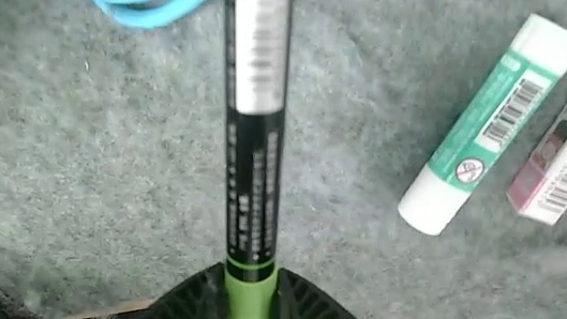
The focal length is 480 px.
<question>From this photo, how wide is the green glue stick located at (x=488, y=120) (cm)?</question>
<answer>roughly 1.9 cm</answer>
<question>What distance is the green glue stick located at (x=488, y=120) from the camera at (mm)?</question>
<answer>roughly 163 mm</answer>
